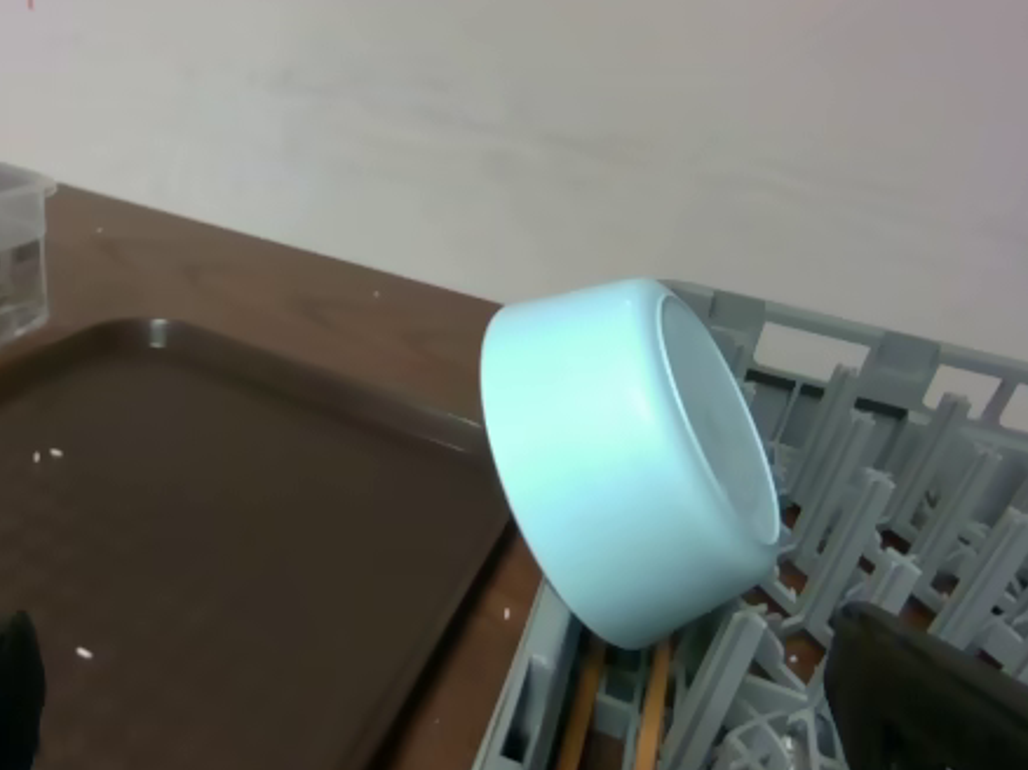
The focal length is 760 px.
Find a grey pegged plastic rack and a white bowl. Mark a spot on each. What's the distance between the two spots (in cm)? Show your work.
Grey pegged plastic rack: pixel (1015, 536), depth ≈ 29.0 cm
White bowl: pixel (618, 416), depth ≈ 20.2 cm
Difference across the image ≈ 18.1 cm
Depth difference = 29.0 - 20.2 = 8.8 cm
Total distance = sqrt(difference across the image^2 + depth difference^2) = sqrt(18.1^2 + 8.8^2) = 20.1 cm
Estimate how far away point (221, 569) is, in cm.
33.6
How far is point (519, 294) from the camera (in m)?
0.639
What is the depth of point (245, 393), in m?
0.464
